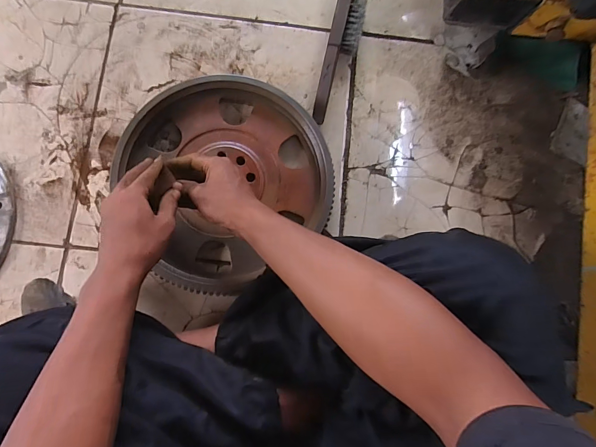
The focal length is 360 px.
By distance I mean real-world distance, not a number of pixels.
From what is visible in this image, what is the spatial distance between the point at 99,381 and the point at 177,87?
14.98 inches

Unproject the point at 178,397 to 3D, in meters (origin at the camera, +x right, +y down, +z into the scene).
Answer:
(-0.125, 0.179, 0.377)

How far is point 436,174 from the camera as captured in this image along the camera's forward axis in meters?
0.585

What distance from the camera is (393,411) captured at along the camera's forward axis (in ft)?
1.152

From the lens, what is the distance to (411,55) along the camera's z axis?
59.4 centimetres

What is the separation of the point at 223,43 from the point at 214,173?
0.917 feet

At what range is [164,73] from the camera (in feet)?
1.789

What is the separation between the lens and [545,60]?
54.7 cm

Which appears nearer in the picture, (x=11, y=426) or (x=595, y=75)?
(x=11, y=426)

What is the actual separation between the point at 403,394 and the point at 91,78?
1.963 ft

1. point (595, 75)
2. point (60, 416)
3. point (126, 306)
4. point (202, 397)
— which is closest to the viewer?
point (60, 416)

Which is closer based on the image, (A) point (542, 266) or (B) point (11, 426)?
(B) point (11, 426)

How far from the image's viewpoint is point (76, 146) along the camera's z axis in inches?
20.60

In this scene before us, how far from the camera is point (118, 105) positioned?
0.535m

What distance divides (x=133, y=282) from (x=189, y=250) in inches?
6.28

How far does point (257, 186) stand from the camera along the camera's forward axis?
52.6 cm

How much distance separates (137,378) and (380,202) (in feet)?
1.333

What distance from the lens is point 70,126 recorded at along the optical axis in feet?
1.722

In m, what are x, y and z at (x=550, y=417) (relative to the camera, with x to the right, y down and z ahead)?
(0.156, 0.119, 0.245)

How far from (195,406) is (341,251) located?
0.746ft

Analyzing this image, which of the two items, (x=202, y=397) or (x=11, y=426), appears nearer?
(x=11, y=426)

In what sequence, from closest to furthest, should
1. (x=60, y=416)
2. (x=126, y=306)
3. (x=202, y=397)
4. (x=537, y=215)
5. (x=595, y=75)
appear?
(x=60, y=416) → (x=126, y=306) → (x=202, y=397) → (x=595, y=75) → (x=537, y=215)

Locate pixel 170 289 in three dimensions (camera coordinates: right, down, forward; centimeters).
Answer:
(-19.1, 9.6, 52.7)
